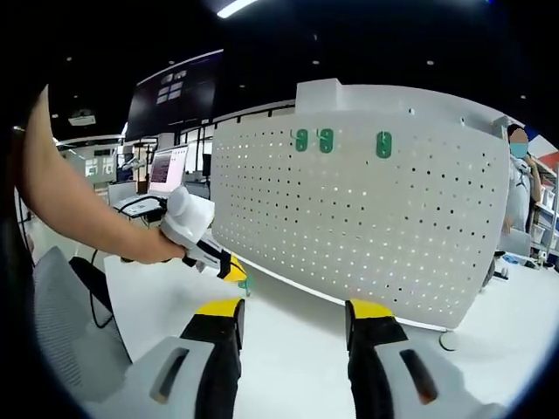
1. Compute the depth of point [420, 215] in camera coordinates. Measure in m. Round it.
0.24 m
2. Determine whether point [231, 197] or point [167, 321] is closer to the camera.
point [167, 321]
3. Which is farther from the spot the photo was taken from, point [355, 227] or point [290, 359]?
point [355, 227]
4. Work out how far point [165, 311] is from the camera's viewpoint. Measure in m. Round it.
0.26 m
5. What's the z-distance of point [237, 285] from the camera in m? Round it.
0.38 m
